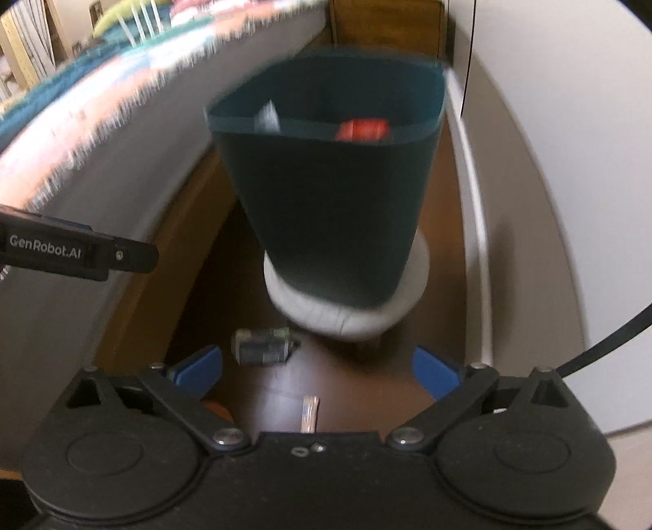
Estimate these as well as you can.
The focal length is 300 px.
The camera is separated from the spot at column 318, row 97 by thirty-seven centimetres.
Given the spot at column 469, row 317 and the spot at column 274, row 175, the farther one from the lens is the spot at column 469, row 317.
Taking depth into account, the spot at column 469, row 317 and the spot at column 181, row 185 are fifty-eight centimetres apart.
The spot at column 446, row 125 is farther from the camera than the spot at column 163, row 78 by sixty-one centimetres.
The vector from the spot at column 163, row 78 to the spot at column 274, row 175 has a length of thirty centimetres.
